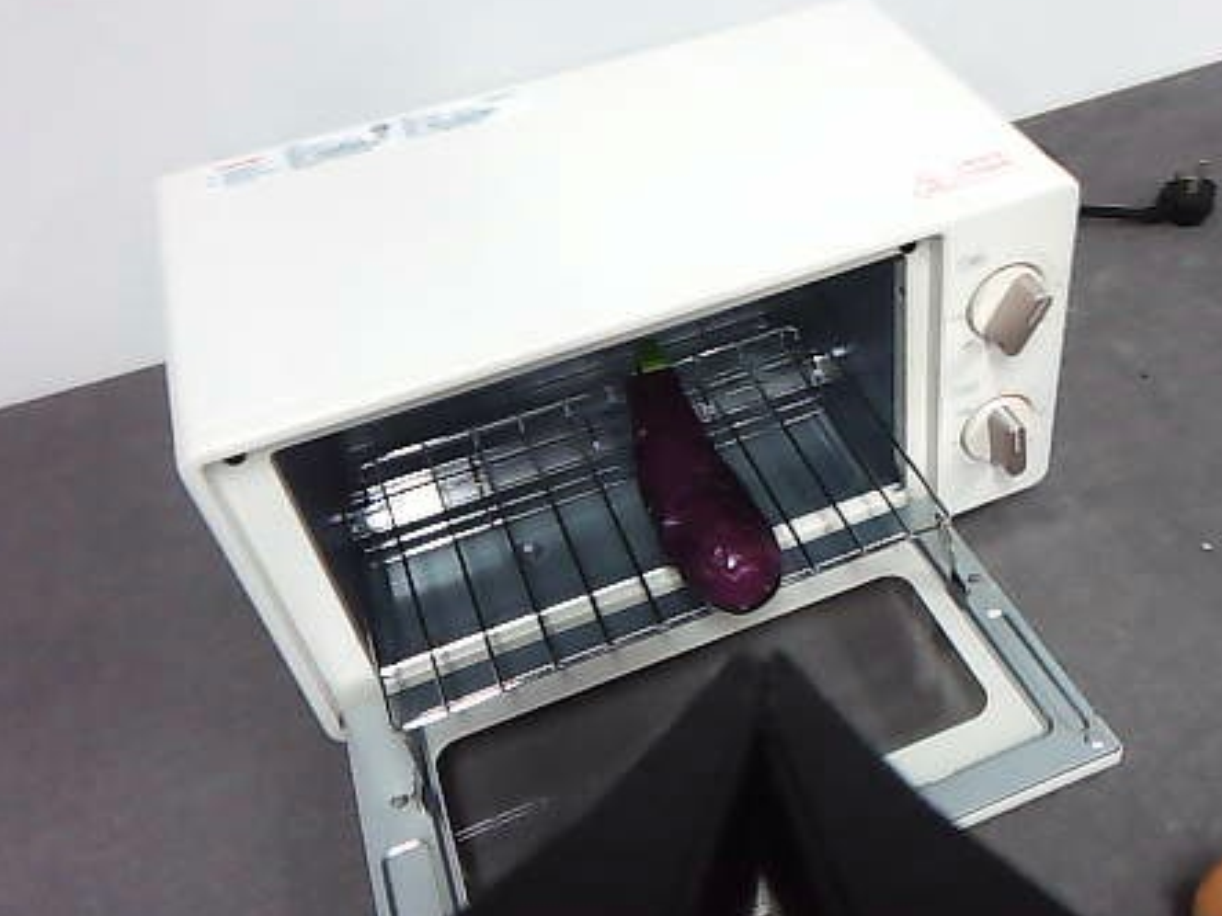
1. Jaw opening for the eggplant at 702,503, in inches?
1.6 in
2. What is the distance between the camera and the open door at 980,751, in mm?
505 mm
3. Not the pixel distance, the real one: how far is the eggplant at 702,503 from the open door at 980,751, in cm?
15.1 cm
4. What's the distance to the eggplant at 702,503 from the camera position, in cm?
51.7 cm
